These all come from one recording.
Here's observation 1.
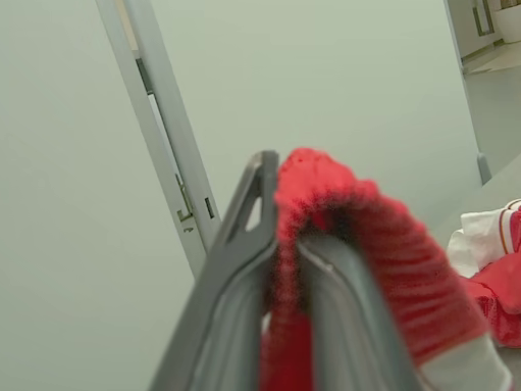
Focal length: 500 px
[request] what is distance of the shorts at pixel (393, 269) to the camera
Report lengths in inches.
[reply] The shorts at pixel (393, 269) sits about 3.4in away.
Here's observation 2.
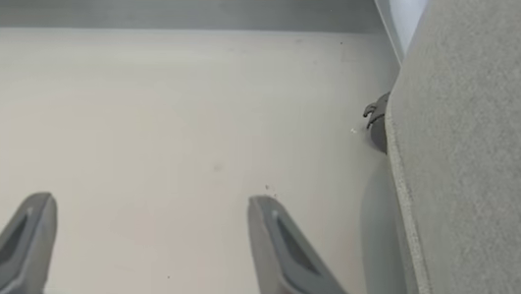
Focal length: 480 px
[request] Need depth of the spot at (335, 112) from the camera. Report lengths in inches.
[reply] Approximately 20.5in.
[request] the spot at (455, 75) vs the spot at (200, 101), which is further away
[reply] The spot at (200, 101).
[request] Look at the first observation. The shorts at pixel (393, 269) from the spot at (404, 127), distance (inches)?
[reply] Best guess: 45.7in.
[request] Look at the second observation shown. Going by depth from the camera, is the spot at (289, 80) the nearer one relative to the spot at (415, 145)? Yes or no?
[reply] No.
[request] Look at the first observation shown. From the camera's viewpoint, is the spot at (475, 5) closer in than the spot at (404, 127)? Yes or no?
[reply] No.
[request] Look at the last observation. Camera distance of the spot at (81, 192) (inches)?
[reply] That's 16.4in.
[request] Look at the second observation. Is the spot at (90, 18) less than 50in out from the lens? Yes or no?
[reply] Yes.
